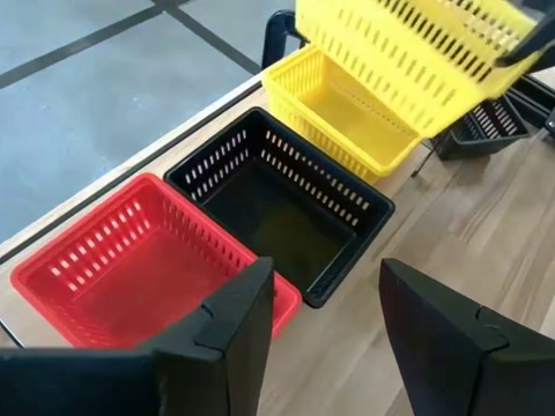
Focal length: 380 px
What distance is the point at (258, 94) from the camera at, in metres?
Approximately 0.489 metres.
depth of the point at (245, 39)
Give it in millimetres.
Approximately 1912 millimetres.
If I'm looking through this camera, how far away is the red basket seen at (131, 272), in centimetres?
Approximately 33.8 centimetres.
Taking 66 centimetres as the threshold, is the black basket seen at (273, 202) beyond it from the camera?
No.
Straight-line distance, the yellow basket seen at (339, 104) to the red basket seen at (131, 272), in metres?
Approximately 0.315 metres.
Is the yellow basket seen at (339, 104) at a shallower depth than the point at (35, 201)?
Yes.
